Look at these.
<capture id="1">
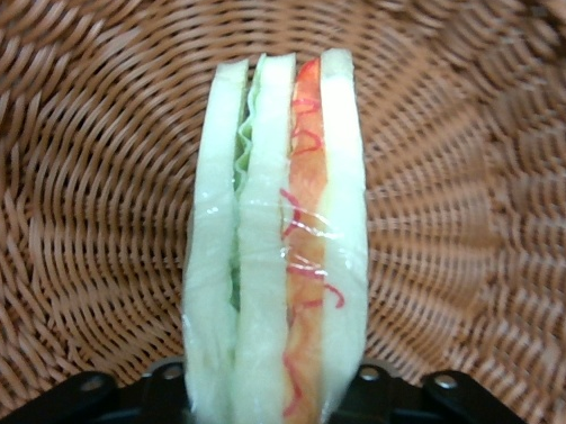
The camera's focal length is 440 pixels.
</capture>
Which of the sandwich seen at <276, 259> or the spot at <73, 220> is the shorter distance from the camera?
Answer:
the sandwich seen at <276, 259>
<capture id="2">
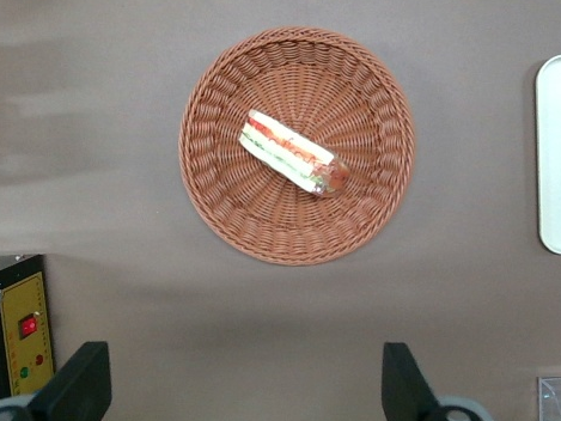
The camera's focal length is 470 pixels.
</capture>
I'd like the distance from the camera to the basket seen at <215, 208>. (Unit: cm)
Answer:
60.6 cm
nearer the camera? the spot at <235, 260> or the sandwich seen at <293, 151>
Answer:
the sandwich seen at <293, 151>
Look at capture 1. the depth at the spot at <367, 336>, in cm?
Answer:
21.0 cm
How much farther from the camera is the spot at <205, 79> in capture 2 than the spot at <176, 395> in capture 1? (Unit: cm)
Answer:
45.8 cm
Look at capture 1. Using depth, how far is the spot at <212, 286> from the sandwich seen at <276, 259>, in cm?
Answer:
1.9 cm
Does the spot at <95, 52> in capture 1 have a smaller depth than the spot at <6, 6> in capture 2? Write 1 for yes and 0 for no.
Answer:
1
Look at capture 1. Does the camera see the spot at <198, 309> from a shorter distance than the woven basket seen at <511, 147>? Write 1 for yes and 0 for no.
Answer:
1
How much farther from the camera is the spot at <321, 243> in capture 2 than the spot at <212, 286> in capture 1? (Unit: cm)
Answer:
49.0 cm
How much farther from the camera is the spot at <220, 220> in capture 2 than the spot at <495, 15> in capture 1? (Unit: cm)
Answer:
44.3 cm
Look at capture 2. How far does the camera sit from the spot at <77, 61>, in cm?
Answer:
62.6 cm
